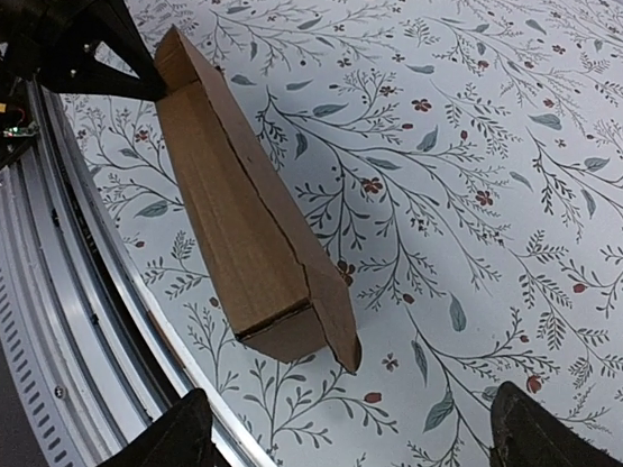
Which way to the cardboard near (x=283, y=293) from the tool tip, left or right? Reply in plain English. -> Compared with the jaws, the cardboard near (x=283, y=293) is off to the left.
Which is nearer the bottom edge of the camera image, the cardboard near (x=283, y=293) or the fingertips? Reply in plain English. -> The fingertips are closer to the bottom edge than the cardboard near (x=283, y=293).
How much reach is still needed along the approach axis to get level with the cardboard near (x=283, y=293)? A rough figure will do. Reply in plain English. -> The along-axis distance from the fingertips to the cardboard near (x=283, y=293) works out to 0.07 m.
